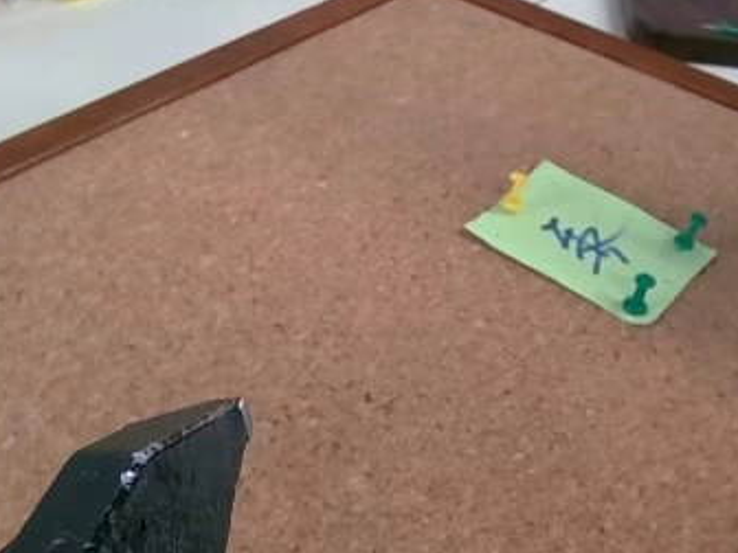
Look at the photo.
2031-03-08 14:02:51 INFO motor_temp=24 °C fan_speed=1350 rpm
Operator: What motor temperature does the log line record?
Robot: The log line records a motor temperature of 24 °C.
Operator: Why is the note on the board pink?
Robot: The note isn't pink; it is light green.
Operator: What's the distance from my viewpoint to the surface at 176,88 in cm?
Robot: 35.6 centimetres
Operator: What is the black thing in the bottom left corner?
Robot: Probably a gripper finger
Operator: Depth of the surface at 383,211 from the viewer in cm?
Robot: 30.1 centimetres
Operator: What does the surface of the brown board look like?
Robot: It has a speckled, grainy cork texture with small darker flecks.
